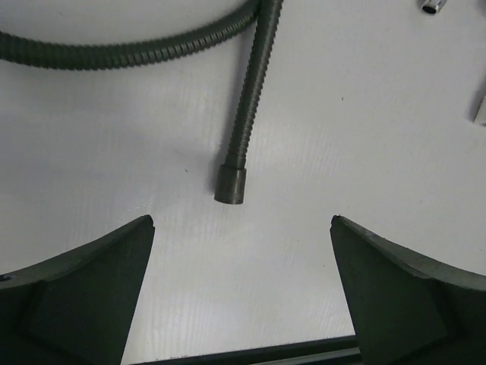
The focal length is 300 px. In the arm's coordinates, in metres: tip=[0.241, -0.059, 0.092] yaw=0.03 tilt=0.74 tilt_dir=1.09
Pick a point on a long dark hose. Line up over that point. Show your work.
Long dark hose: at (17, 49)
Where the gripper would land: (197, 184)
Error right in the image ≈ -0.097 m
Error up in the image ≈ 0.086 m
Image right, in the arm's axes = (cos(yaw), sin(yaw)) = (cos(0.03), sin(0.03)) = (1.000, 0.030)
Image up, in the arm's axes = (-sin(yaw), cos(yaw)) = (-0.030, 1.000)
Move = error right * image right + error up * image up = -0.097 * (1.000, 0.030) + 0.086 * (-0.030, 1.000) = (-0.100, 0.083) m
Target = tip + move = (0.241, -0.059) + (-0.100, 0.083) = (0.141, 0.024) m
Length of the move = sqrt((-0.100)^2 + 0.083^2) = 0.130 m
Already lined up (within 0.02 m)? 0.130 >= 0.02, so no
